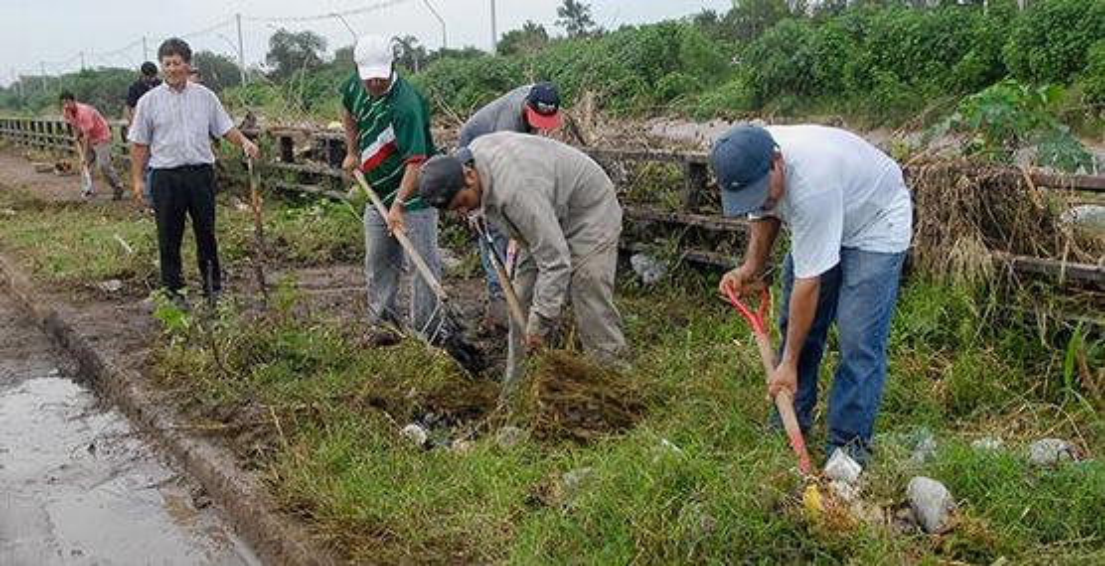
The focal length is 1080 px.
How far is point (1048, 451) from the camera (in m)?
3.596
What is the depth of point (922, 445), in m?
3.637
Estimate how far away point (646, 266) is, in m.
6.754
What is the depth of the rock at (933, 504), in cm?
313.7
